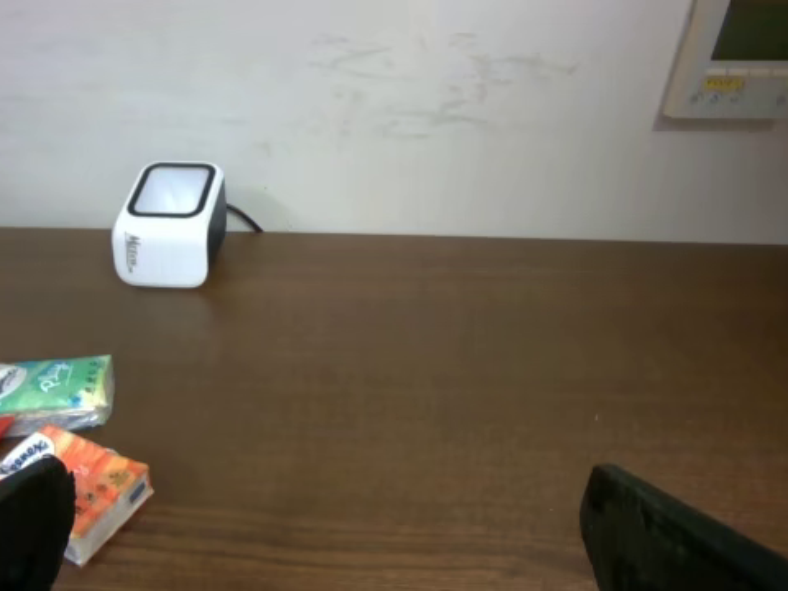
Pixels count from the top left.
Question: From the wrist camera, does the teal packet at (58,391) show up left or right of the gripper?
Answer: left

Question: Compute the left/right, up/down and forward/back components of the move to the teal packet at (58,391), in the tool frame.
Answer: 6.7 inches to the left, 4.8 inches down and 8.0 inches forward

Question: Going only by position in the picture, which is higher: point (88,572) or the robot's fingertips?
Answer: the robot's fingertips

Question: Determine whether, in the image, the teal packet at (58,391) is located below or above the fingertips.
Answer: above

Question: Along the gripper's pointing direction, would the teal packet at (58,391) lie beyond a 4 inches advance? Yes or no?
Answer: yes

